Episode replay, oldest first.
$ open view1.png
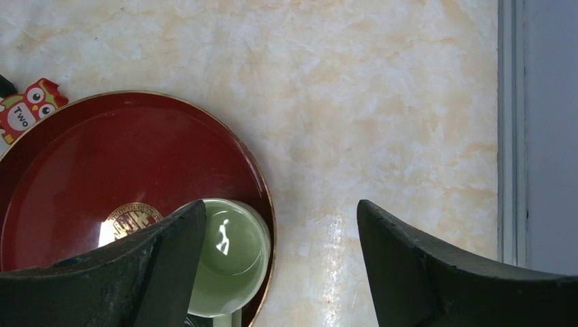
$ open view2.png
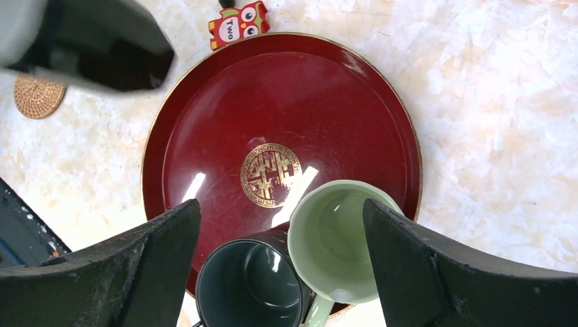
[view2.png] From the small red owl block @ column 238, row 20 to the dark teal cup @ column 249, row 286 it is 29.5 cm.
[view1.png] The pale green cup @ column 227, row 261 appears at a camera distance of 30.2 cm.
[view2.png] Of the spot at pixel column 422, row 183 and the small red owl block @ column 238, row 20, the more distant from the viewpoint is the small red owl block @ column 238, row 20.
